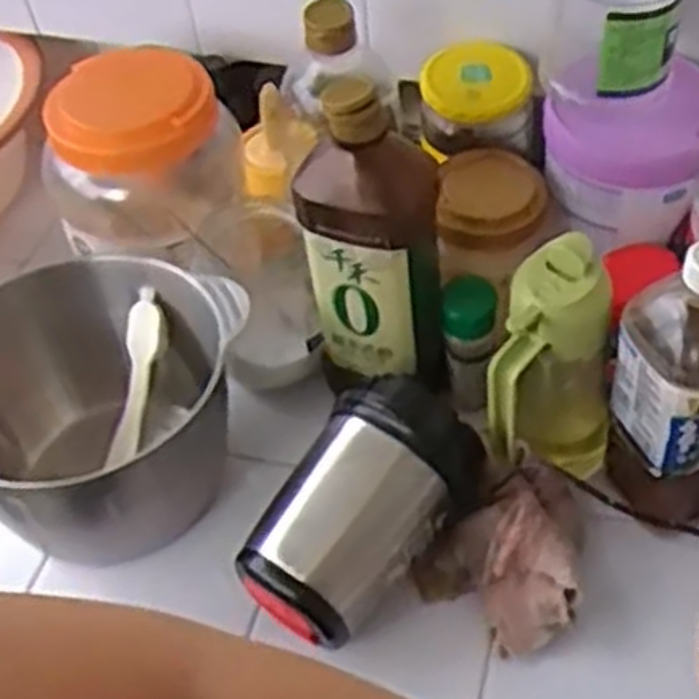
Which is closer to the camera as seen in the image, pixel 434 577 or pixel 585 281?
pixel 585 281

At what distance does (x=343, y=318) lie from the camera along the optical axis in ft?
2.397

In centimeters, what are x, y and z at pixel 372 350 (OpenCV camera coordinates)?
(1.7, 0.0, 74.2)

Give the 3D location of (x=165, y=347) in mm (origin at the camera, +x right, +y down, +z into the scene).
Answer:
(-130, -4, 791)

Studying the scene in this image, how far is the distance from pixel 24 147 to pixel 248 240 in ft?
0.801

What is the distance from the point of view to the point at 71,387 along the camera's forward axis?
0.797 m

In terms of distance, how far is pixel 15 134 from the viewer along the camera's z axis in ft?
2.976

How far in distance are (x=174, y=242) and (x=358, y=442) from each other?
8.67 inches

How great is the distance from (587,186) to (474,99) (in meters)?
0.106

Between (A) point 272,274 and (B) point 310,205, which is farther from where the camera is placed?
(A) point 272,274

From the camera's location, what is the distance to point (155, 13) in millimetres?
939

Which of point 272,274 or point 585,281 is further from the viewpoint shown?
point 272,274

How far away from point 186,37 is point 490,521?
53.3 cm

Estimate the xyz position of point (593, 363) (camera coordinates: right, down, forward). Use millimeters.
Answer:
(157, 9, 677)

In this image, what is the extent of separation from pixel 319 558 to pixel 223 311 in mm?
165

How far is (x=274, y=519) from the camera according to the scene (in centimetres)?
67.1

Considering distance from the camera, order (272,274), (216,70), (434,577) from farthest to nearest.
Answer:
(216,70) → (272,274) → (434,577)

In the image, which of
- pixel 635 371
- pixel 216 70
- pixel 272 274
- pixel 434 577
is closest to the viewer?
pixel 635 371

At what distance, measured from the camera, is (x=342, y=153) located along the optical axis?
63.8cm

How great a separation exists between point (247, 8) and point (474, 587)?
0.525 metres

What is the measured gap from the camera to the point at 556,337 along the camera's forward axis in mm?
645

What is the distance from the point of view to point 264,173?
0.873 metres

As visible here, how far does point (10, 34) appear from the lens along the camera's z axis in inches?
37.75
